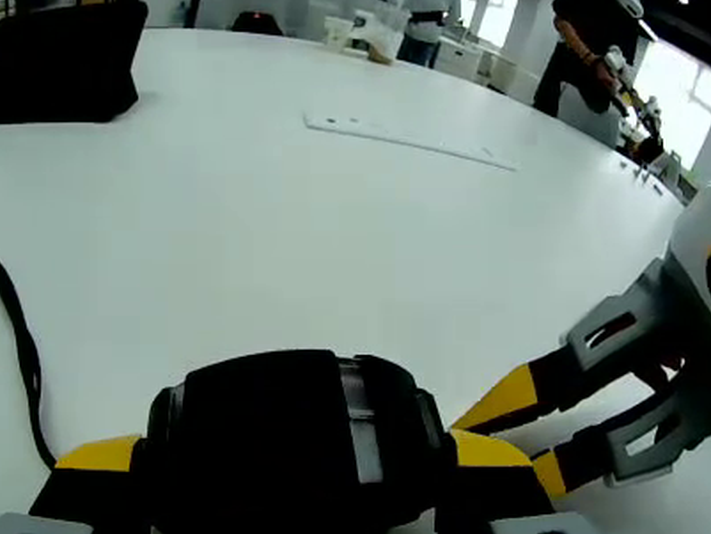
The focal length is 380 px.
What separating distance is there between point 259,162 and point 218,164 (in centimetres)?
3.8

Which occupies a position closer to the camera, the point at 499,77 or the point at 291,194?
the point at 291,194

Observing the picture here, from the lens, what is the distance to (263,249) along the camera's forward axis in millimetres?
243

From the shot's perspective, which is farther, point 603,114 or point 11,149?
point 603,114

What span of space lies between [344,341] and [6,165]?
345 millimetres

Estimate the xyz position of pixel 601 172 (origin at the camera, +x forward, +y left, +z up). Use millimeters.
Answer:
(811, -659, 240)

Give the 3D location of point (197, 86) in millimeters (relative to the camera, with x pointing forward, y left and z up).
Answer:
(447, 213, 256)

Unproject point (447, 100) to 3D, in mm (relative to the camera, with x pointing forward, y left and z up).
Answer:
(748, -211, 360)

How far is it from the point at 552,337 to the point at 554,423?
79 millimetres

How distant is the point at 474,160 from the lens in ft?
1.630

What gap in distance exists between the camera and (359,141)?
1.382ft

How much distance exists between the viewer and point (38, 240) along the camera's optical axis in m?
0.186

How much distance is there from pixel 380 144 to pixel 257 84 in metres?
0.222

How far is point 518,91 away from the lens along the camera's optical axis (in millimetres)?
4735

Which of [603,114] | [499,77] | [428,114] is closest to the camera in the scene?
[428,114]

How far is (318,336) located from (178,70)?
51.8cm

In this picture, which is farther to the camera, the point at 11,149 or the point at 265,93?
the point at 265,93

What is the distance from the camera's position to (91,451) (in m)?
0.073

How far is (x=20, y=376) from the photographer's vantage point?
0.123m

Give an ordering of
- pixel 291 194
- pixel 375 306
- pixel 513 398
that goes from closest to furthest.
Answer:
pixel 513 398
pixel 375 306
pixel 291 194

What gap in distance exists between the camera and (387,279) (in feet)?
0.843

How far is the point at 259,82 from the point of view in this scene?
50.5cm

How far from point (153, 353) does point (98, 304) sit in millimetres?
48
